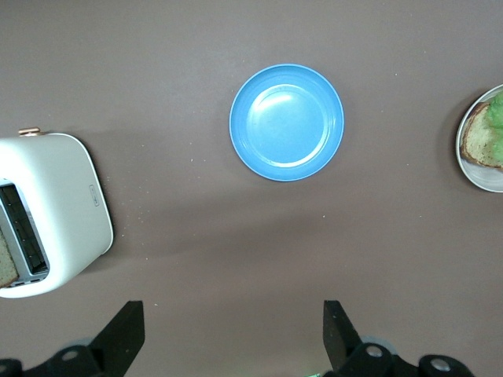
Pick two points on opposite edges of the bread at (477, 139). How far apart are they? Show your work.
True span: about 10.2 cm
Edges: (471, 112), (483, 166)
Span in pixels = sqrt((483 - 471)^2 + (166 - 112)^2) = 55 px
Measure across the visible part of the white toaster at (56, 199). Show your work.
True span: about 23.8 cm
Edges: (56, 133), (56, 287)
Span in pixels = 287 - 133 = 154 px
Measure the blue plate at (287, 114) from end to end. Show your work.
True span: about 19.7 cm
Edges: (286, 64), (286, 181)
Span in pixels = 181 - 64 = 117 px
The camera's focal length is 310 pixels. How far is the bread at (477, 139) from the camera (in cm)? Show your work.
Distance = focal length * true span / span in pixels = 310 * 10.2 / 55 = 57.5 cm
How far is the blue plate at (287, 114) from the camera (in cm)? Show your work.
Distance = focal length * true span / span in pixels = 310 * 19.7 / 117 = 52.2 cm
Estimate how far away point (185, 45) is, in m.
0.512
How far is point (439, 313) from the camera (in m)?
0.637
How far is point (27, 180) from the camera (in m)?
0.389
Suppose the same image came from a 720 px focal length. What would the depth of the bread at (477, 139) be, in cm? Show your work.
Distance = focal length * true span / span in pixels = 720 * 10.2 / 55 = 133.5 cm
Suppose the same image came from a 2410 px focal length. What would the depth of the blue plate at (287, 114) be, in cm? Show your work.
Distance = focal length * true span / span in pixels = 2410 * 19.7 / 117 = 405.8 cm
